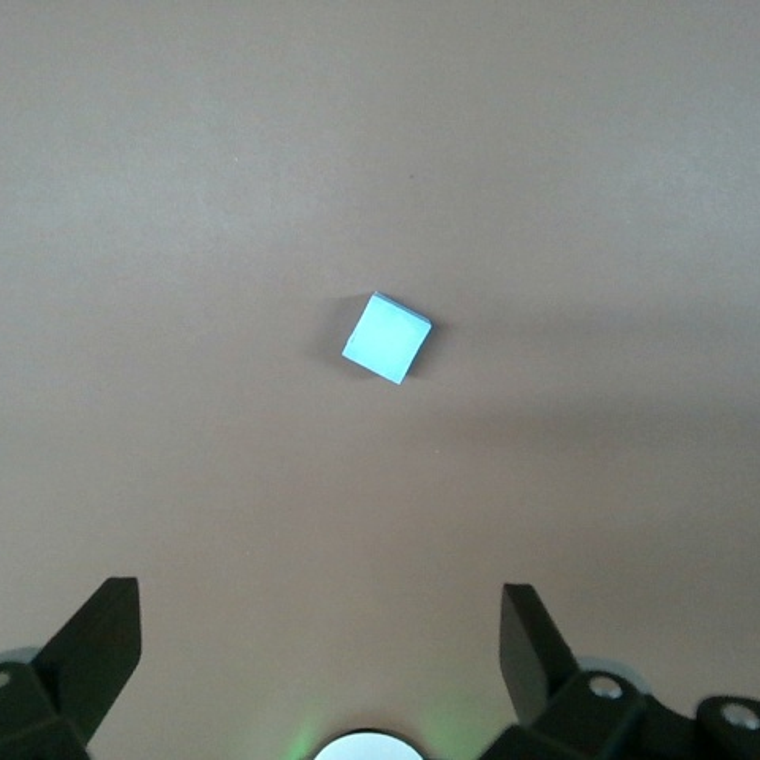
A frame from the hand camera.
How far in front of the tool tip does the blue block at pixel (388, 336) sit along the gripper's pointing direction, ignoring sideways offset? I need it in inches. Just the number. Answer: 15.6
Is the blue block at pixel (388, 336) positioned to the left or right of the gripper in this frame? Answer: right
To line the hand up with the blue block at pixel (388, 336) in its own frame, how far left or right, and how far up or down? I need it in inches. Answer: right by 1.4, up by 2.9
